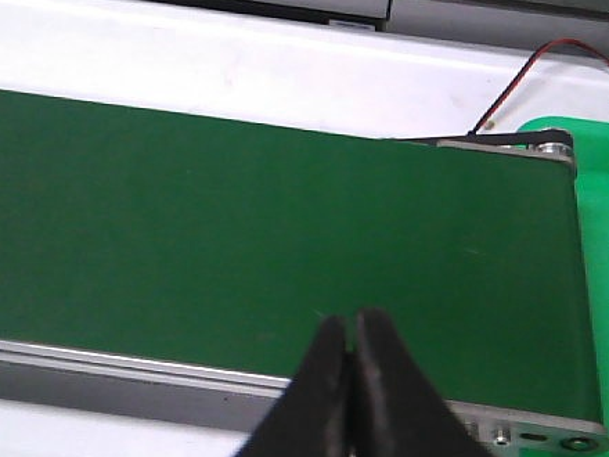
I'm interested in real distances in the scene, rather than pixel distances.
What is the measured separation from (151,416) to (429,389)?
0.286 meters

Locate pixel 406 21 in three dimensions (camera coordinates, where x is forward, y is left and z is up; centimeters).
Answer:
(53.7, -8.2, 16.7)

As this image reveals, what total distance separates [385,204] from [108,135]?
154 millimetres

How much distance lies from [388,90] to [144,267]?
0.251 meters

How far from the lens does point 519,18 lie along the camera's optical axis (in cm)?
51.5

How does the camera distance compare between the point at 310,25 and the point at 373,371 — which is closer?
the point at 373,371

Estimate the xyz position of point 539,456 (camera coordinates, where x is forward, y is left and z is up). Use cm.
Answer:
(31.5, -10.7, -10.4)

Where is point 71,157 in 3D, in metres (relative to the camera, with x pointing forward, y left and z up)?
(0.365, 0.122, 0.038)

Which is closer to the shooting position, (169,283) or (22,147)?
(169,283)

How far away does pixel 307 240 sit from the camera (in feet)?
1.112

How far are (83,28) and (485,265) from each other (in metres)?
0.368

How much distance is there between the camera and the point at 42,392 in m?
0.340

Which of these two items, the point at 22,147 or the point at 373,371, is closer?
the point at 373,371

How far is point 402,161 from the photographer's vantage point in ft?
1.214

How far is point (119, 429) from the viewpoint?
35.1 centimetres

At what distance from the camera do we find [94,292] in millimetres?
320

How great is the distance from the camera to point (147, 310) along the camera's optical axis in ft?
1.031

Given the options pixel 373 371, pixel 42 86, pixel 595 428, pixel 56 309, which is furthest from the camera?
pixel 42 86

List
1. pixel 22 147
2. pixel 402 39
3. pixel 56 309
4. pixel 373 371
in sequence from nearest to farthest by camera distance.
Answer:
1. pixel 373 371
2. pixel 56 309
3. pixel 22 147
4. pixel 402 39

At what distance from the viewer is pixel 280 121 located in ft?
1.570

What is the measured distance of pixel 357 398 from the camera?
0.301 feet

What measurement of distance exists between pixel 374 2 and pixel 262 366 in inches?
13.35

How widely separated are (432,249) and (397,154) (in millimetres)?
64
